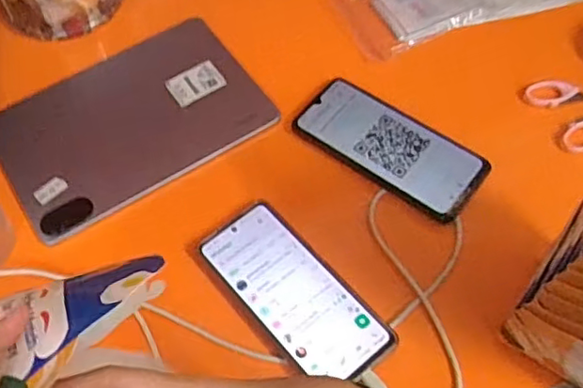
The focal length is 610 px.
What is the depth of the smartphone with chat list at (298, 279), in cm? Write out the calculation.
Edges: (223, 226), (364, 371)
Physical span parallel to the image plane: about 16.8 cm
Span in pixels = sqrt((364 - 223)^2 + (371 - 226)^2) = 202 px
Distance from the camera = focal length * physical span / span in pixels = 610 * 16.8 / 202 = 50.7 cm
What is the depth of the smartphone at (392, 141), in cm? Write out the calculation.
Edges: (312, 99), (471, 197)
Physical span parallel to the image plane: about 17.3 cm
Span in pixels = sqrt((471 - 312)^2 + (197 - 99)^2) = 187 px
Distance from the camera = focal length * physical span / span in pixels = 610 * 17.3 / 187 = 56.4 cm
